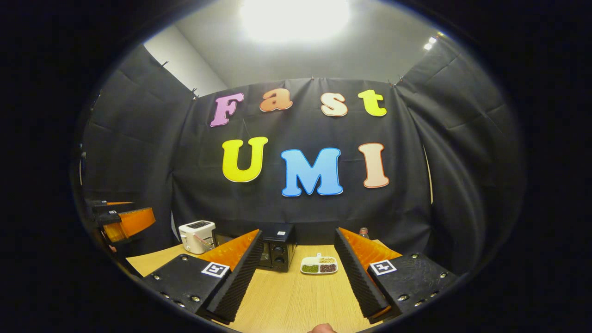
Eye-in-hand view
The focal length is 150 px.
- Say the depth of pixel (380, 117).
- Around 825 millimetres.
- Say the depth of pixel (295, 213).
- Around 774 millimetres.
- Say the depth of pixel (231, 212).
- Around 808 millimetres.
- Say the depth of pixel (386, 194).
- Around 742 millimetres.
